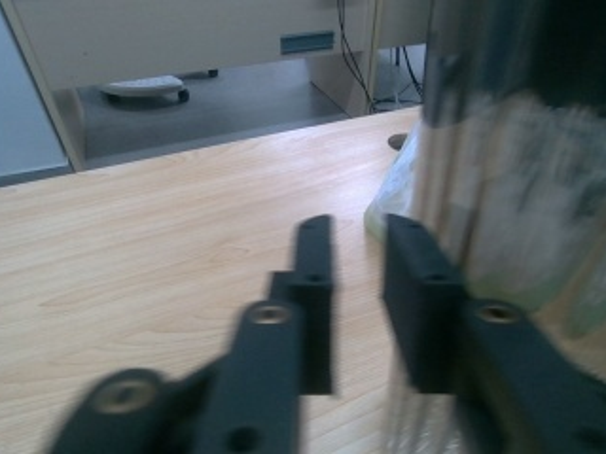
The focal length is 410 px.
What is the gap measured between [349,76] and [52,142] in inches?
45.29

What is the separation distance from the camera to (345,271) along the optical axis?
333 mm

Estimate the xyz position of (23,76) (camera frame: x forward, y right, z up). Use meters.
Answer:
(1.217, -0.816, 0.440)

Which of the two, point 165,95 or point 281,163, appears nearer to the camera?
point 281,163

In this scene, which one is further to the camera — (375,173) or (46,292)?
(375,173)

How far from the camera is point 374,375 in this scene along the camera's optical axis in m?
0.263

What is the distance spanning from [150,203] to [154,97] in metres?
1.767

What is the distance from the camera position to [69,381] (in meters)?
0.258

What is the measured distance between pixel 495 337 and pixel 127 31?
4.819 feet

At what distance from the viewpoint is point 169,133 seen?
171.5cm

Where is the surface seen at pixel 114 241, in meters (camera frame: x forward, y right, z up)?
(0.359, -0.162, -0.012)

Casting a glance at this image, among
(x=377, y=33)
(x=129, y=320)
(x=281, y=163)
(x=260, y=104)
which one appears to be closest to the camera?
(x=129, y=320)

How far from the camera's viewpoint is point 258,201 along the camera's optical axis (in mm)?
403

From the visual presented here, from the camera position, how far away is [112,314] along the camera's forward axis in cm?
29.7

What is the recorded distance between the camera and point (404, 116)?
21.61 inches

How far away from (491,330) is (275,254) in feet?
0.945

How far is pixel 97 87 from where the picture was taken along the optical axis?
1.950m
